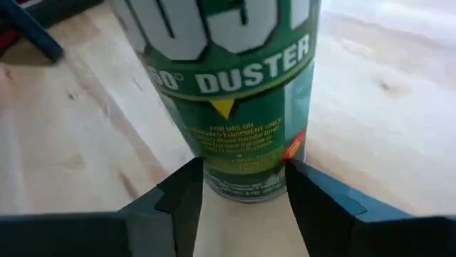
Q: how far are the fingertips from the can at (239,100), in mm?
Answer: 46
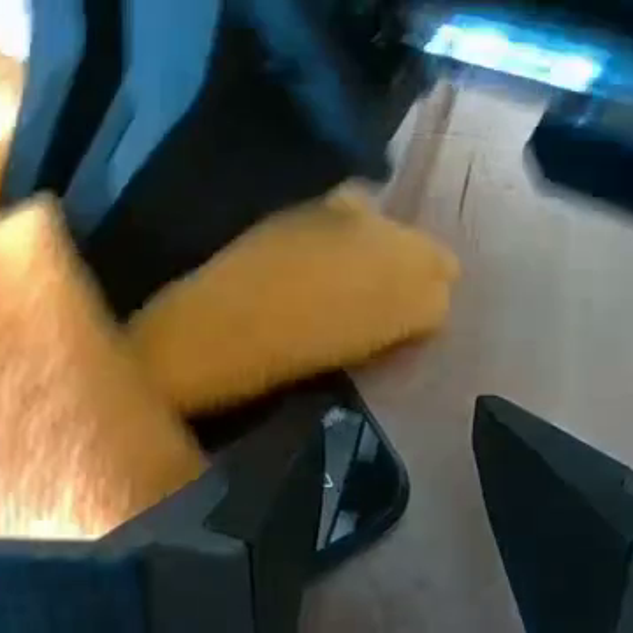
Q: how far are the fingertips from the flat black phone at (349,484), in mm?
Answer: 15
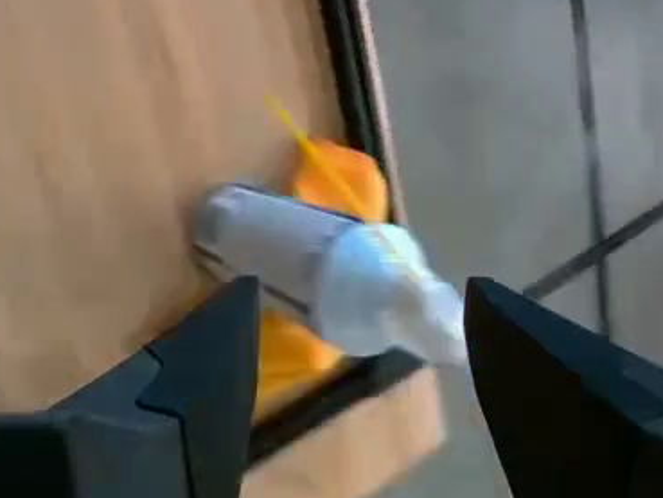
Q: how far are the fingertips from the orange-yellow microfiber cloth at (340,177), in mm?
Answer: 315
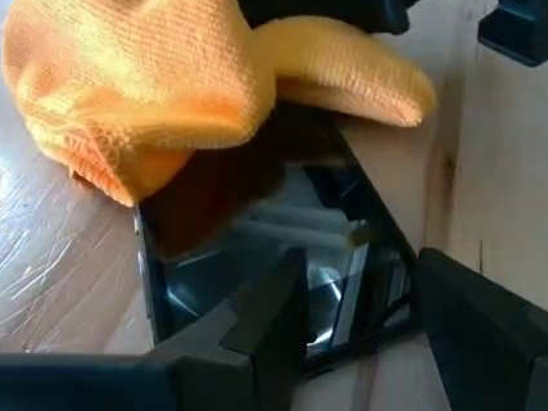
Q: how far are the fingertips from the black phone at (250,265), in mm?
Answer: 33
